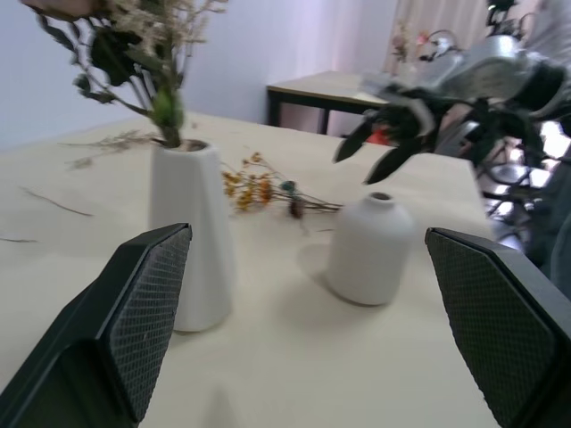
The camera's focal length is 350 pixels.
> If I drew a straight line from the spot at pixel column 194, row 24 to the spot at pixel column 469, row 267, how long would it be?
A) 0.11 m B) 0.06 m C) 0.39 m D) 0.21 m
D
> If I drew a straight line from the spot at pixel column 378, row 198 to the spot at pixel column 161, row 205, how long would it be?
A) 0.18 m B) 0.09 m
A
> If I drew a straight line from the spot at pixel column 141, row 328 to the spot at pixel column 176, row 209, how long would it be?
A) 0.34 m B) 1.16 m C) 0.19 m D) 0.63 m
C
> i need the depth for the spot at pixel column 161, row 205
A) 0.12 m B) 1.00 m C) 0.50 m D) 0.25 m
D
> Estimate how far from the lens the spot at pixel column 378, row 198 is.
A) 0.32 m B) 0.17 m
A
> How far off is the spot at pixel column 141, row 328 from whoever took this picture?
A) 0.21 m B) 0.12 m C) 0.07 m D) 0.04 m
C
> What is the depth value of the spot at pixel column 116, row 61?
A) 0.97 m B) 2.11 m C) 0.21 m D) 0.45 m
C
